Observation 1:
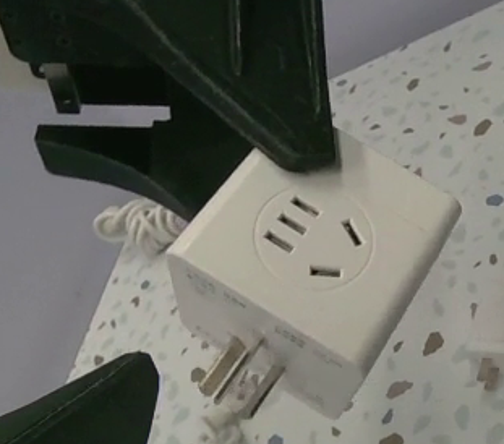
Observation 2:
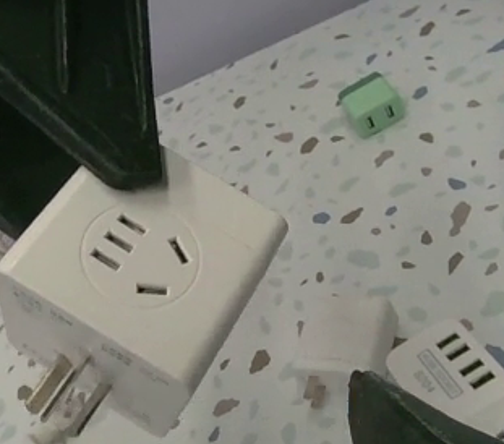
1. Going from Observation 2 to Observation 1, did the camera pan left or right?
Left.
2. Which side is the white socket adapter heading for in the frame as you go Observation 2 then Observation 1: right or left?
Right.
